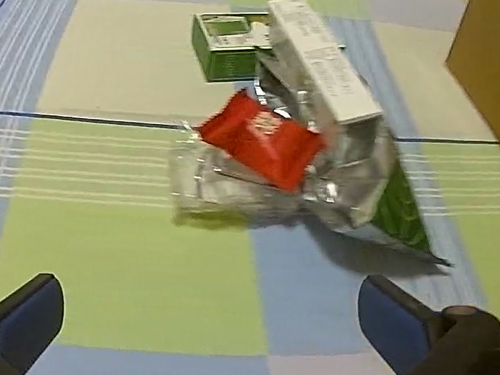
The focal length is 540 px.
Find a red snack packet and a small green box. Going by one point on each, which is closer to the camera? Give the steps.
Red snack packet: at (262, 140), depth ≈ 30.5 cm
Small green box: at (226, 47), depth ≈ 39.4 cm
Depths: 30.5 < 39.4
Closer: red snack packet
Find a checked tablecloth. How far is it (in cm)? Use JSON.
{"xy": [6, 140], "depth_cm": 34.0}
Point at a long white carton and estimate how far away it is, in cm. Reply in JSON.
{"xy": [324, 61], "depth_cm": 30.9}
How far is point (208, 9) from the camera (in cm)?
49.0
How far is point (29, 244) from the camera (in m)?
0.287
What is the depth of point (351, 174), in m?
0.301
